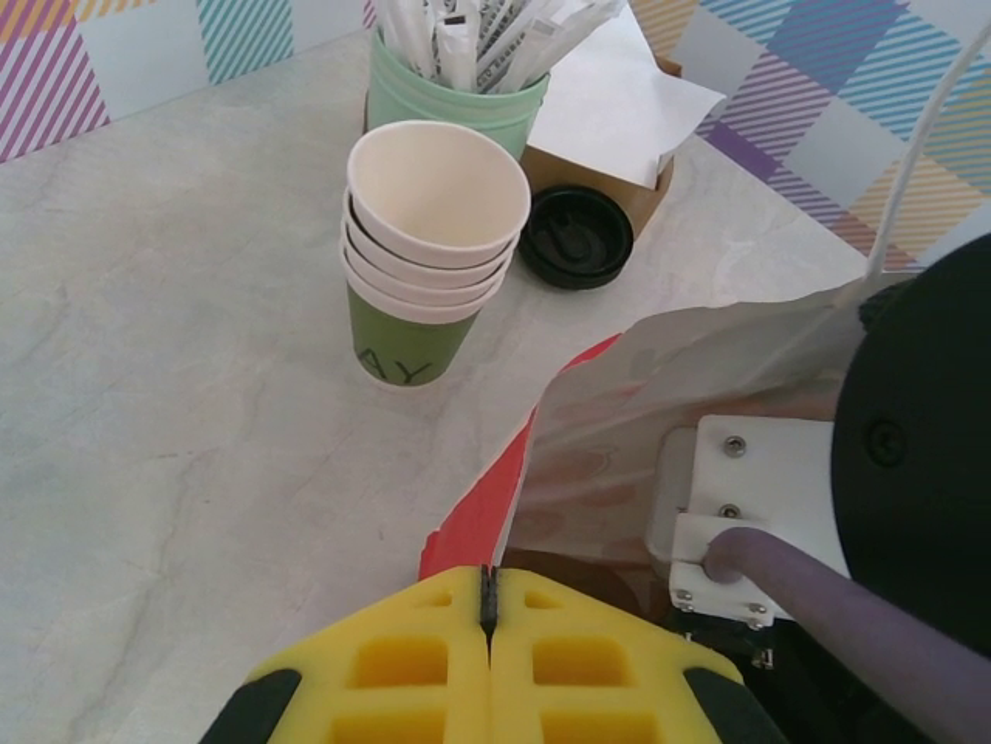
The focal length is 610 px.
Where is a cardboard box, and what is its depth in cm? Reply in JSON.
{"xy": [638, 200], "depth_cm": 49.2}
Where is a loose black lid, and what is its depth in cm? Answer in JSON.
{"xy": [576, 236], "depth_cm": 49.2}
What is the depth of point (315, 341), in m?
0.407
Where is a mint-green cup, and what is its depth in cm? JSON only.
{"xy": [457, 96], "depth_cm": 32.9}
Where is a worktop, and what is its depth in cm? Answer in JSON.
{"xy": [172, 343], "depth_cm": 38.2}
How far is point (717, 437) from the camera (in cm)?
14.5
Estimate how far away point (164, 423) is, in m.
0.355
